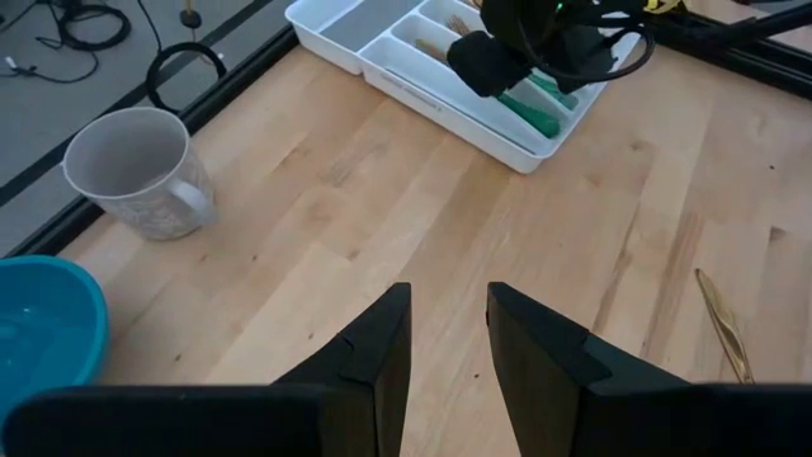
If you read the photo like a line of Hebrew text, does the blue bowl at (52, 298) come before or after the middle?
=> After
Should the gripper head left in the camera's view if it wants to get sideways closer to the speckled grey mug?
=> Yes
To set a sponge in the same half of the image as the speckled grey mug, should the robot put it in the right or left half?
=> Left
